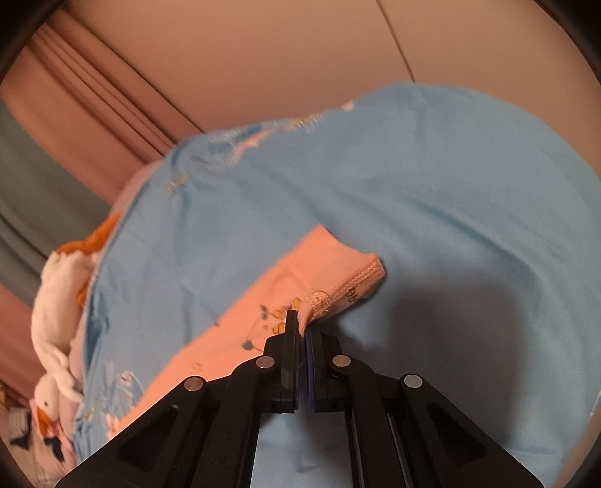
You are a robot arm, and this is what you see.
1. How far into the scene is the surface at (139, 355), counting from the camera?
~0.252 meters
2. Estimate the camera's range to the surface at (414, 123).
~0.168 meters
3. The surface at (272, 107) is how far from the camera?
~0.847 meters
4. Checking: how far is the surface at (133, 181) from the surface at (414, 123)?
~1.163 meters
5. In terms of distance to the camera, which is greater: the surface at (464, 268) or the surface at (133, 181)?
The surface at (133, 181)
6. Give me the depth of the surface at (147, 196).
~0.464 meters
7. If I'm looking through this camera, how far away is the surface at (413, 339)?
~0.107 meters
